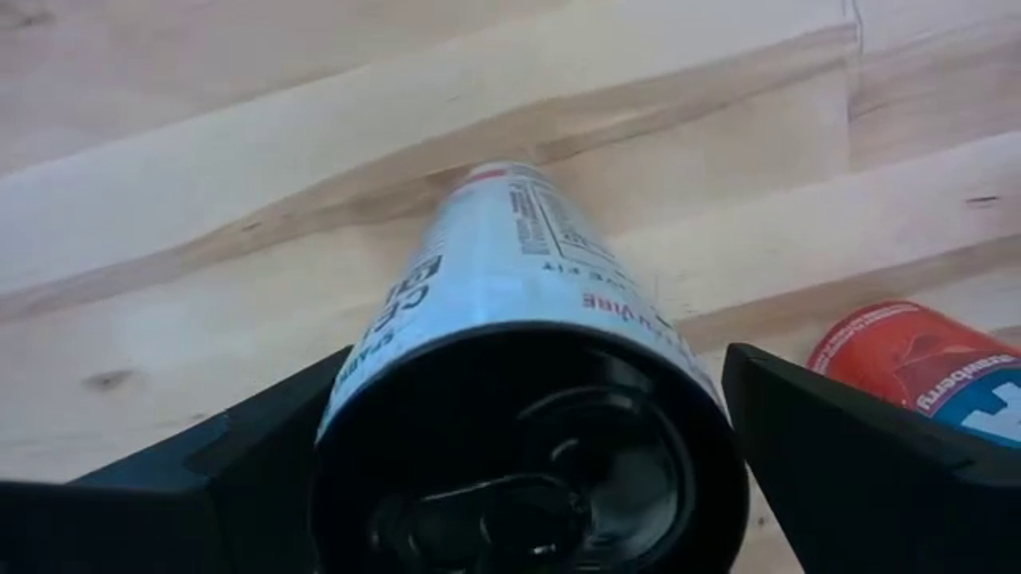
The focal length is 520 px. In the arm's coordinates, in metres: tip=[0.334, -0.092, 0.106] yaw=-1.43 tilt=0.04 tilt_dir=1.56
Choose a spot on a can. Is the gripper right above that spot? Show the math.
Can: pixel (519, 377)
Spot straight below the gripper: (553, 375)
Offset right in the picture ~ -0.007 m
Offset up in the picture ~ 0.019 m
Picture right, in the arm's axes = (cos(yaw), sin(yaw)) = (cos(-1.43), sin(-1.43)) = (0.140, -0.990)
Picture up, in the arm's axes = (-sin(yaw), cos(yaw)) = (0.990, 0.140)
Move = offset right * picture right + offset up * picture up = -0.007 * (0.140, -0.990) + 0.019 * (0.990, 0.140) = (0.018, 0.010) m
New position = tip + move = (0.334, -0.092) + (0.018, 0.010) = (0.352, -0.082) m
Length of the move = sqrt(0.018**2 + 0.010**2) = 0.021 m
Lined up (within 0.02 m)? 0.021 >= 0.02, so no
